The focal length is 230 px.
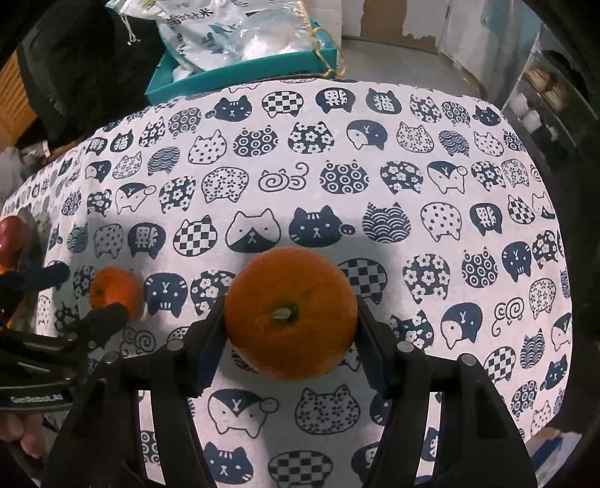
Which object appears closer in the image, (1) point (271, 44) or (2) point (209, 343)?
(2) point (209, 343)

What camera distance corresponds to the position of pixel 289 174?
7.40 inches

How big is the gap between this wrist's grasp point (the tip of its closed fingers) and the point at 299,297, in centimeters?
5.0

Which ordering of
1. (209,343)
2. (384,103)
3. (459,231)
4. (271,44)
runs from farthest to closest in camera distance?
(271,44), (384,103), (459,231), (209,343)

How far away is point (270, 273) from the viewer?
3.55 inches

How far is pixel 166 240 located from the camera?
17.6cm

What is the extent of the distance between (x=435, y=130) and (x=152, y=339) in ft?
1.06

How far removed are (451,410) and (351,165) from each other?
185 mm

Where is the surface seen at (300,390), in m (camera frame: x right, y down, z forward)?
(0.007, 0.095, 0.128)

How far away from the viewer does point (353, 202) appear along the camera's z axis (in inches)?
6.93

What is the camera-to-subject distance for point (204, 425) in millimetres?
116

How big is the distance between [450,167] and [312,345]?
206 mm

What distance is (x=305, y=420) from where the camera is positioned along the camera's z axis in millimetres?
116

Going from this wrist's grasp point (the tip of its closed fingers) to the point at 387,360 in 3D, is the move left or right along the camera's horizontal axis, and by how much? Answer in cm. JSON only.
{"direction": "right", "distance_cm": 3.2}

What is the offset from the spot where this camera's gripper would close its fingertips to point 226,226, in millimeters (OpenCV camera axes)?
(-51, -49, 48)

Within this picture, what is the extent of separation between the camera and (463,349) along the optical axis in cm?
12.3

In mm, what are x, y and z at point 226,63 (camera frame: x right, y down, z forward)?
(-119, -338, 327)

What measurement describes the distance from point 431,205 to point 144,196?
26.0 centimetres

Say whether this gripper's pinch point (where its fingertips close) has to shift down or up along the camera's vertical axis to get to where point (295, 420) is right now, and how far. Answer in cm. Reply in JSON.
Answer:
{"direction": "down", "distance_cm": 7.8}

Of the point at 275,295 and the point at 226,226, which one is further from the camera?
the point at 226,226

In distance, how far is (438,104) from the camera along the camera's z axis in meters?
0.19

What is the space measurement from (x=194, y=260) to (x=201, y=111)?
0.15 m

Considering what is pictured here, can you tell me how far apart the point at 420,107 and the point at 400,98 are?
2.4 cm

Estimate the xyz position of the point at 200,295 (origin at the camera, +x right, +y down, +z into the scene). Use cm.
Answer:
(-6.6, 3.9, 15.9)

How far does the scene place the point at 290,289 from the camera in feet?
0.28

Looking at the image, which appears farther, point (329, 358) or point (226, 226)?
point (226, 226)

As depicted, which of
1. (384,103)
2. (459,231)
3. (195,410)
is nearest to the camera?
(195,410)
